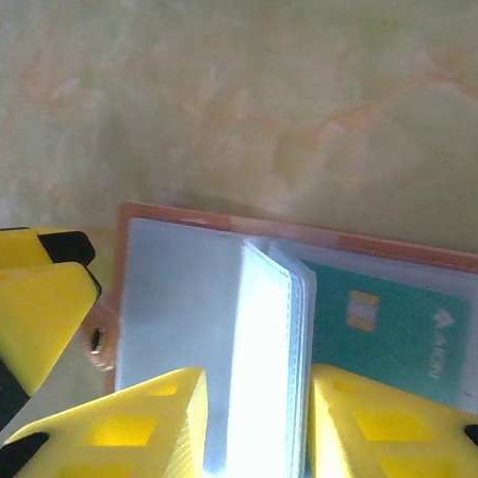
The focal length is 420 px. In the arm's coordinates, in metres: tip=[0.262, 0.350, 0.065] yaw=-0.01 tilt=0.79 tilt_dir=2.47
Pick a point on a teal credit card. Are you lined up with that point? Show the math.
Teal credit card: pixel (395, 329)
Going straight down, the gripper lands at: (282, 372)
Error right in the image ~ 0.018 m
Error up in the image ~ 0.006 m
Image right, in the arm's axes = (cos(yaw), sin(yaw)) = (cos(-0.01), sin(-0.01)) = (1.000, -0.010)
Image up, in the arm's axes = (-sin(yaw), cos(yaw)) = (0.010, 1.000)
Move = error right * image right + error up * image up = 0.018 * (1.000, -0.010) + 0.006 * (0.010, 1.000) = (0.018, 0.006) m
Target = tip + move = (0.262, 0.350) + (0.018, 0.006) = (0.280, 0.356) m
Length of the move = sqrt(0.018**2 + 0.006**2) = 0.019 m
Lined up (within 0.02 m)? 0.019 < 0.02, so yes
